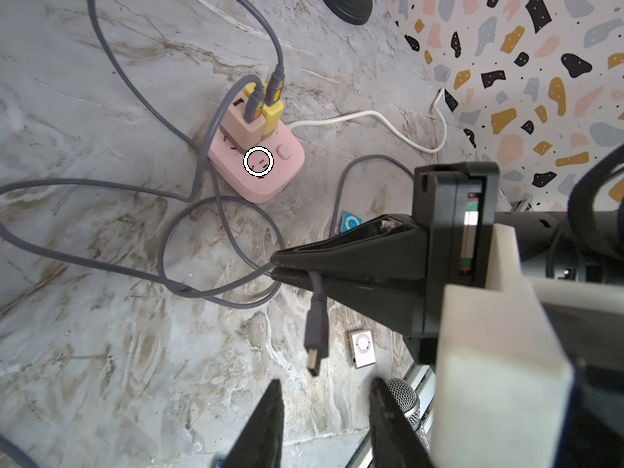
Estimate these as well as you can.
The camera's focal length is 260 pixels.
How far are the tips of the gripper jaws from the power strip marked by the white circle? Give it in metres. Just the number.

0.267

